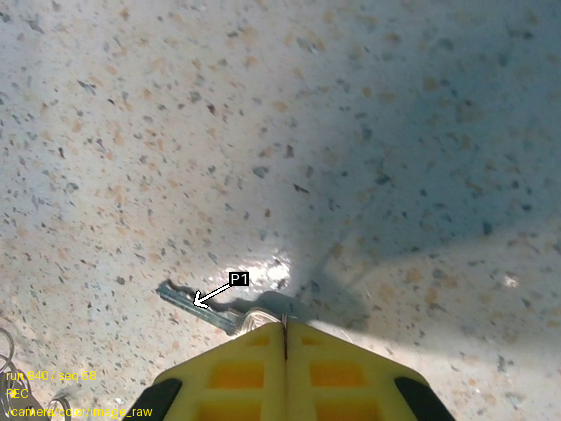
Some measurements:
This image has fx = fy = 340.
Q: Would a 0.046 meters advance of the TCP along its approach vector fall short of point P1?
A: no
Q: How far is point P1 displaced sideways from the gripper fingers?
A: left by 0.031 meters
